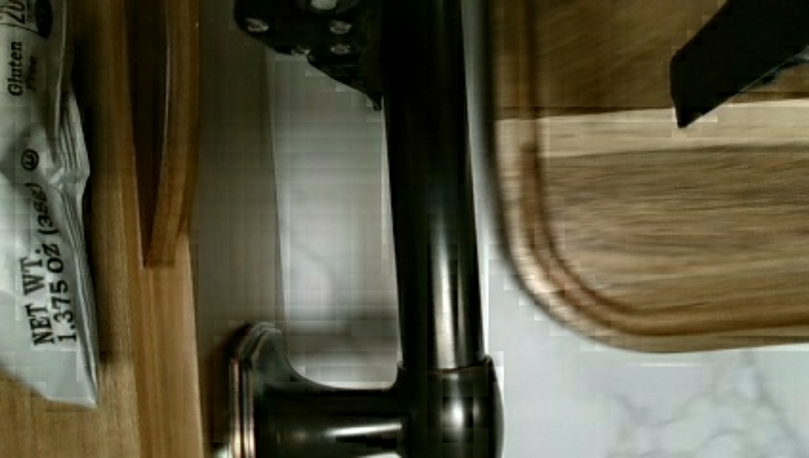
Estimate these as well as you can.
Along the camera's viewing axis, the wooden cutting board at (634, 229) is 0.214 m out.
